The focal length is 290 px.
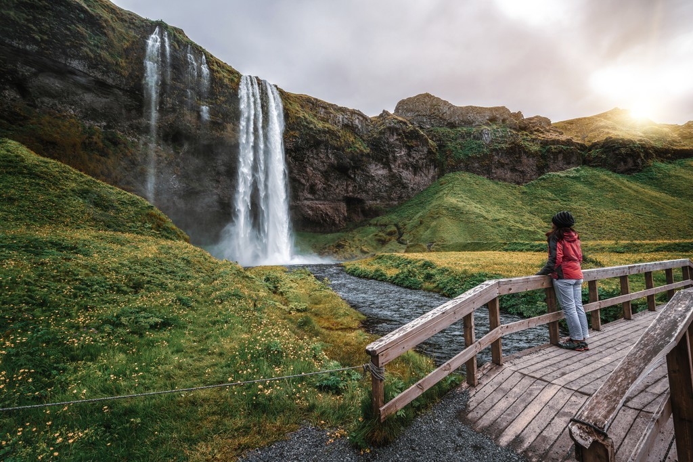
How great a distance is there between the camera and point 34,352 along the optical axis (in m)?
5.89

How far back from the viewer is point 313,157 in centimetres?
6519

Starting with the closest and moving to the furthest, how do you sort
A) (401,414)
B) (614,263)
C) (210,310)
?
(401,414), (210,310), (614,263)

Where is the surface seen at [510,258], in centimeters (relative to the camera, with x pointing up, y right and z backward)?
(-265, 1605, -2831)

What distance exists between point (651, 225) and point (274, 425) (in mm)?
71465

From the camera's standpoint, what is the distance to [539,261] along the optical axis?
24250mm

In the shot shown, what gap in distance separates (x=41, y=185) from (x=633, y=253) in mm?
47047

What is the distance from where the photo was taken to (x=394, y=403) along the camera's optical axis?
4.10m

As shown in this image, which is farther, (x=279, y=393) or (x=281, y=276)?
(x=281, y=276)

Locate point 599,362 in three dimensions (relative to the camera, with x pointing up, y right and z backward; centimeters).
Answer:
(-252, 485, -555)

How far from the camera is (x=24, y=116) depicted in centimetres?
3350

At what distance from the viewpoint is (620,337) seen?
702cm

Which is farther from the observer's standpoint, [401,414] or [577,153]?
[577,153]

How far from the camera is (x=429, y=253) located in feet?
135

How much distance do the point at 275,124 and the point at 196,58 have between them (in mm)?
15557

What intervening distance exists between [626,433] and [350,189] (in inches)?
2860

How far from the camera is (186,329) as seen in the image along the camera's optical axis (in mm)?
8250

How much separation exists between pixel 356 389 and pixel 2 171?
86.2ft

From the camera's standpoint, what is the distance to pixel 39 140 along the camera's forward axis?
1337 inches

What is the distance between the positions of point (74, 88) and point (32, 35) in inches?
229

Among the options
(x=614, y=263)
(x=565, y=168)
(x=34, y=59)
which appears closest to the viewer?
(x=614, y=263)

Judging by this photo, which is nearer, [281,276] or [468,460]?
[468,460]

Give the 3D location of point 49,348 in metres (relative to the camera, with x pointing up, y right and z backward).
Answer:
(-2.47, -6.25, -6.08)
